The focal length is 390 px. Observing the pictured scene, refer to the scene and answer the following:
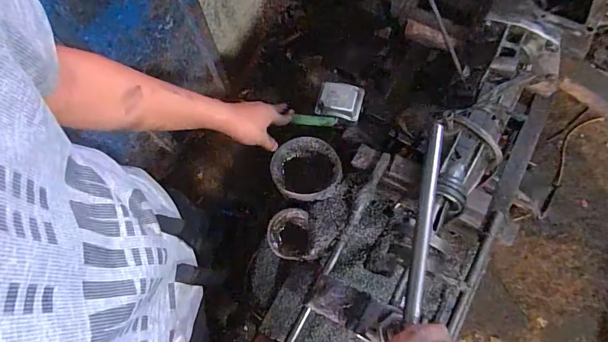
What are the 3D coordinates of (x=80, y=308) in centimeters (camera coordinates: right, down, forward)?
(-16.1, 9.9, 28.1)

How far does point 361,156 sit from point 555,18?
0.368 metres

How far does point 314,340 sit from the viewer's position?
40.07 inches

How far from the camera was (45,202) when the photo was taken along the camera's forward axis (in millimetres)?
279

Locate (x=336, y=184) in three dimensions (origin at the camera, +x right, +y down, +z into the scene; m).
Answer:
(0.056, 0.022, 0.665)

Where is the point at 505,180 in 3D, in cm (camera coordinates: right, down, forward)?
(39.1, 1.8, 75.5)

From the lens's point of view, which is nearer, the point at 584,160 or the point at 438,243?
the point at 438,243

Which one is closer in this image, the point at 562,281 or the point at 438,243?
the point at 438,243

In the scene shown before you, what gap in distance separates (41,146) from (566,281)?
57.39 inches

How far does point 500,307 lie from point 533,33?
920 millimetres

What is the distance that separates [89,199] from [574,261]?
143.8 cm

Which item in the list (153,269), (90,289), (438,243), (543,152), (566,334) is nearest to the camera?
(90,289)

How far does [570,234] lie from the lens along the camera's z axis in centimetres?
128.0

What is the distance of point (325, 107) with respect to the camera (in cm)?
75.6

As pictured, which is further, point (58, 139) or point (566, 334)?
point (566, 334)

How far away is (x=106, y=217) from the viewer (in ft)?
1.142

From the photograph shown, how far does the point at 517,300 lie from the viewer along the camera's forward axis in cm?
121.4

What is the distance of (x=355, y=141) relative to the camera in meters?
0.745

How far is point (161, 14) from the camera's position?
3.096 feet

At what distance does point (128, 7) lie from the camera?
2.799 ft

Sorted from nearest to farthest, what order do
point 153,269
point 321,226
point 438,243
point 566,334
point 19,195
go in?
point 19,195
point 153,269
point 438,243
point 321,226
point 566,334

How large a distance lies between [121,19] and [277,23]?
2.403 ft

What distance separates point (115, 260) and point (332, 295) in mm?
335
